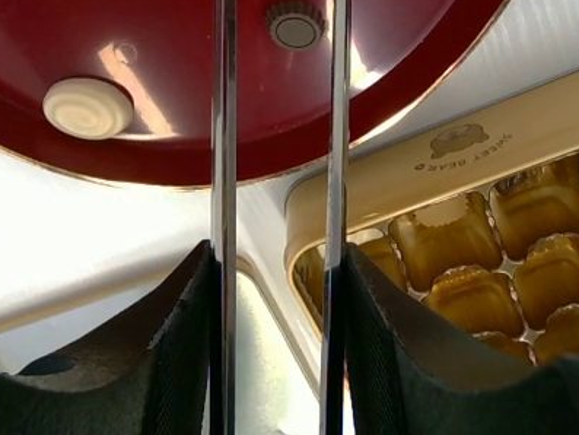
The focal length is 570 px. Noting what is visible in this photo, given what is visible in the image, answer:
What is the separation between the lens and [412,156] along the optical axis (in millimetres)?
258

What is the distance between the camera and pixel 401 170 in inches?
9.96

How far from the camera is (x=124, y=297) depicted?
1.056 ft

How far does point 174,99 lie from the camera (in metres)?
0.260

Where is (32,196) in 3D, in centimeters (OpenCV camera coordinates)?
(-13.0, -1.1, 29.0)

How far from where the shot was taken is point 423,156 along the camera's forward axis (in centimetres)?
25.4

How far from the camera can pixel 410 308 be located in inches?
3.90

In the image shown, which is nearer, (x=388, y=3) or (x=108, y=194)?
(x=388, y=3)

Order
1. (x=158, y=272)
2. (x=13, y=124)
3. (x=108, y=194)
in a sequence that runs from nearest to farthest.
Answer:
(x=13, y=124) → (x=108, y=194) → (x=158, y=272)

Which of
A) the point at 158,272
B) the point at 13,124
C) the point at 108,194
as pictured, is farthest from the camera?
the point at 158,272

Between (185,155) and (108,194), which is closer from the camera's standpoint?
(185,155)

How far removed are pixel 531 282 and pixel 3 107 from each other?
0.264 metres

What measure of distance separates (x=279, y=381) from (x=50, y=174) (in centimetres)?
18.3

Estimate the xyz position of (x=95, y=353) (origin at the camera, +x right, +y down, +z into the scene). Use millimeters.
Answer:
(-26, 18, 78)

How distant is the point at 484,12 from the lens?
0.221m

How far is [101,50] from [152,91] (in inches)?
1.10

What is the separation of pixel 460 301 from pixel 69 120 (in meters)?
0.208

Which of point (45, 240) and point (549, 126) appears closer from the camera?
point (549, 126)

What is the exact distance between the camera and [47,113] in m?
0.250

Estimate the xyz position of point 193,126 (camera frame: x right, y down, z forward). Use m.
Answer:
(-0.045, -0.043, 0.267)

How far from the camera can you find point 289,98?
10.22 inches

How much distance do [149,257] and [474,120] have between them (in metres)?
0.180

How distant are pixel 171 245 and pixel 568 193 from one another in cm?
19.7
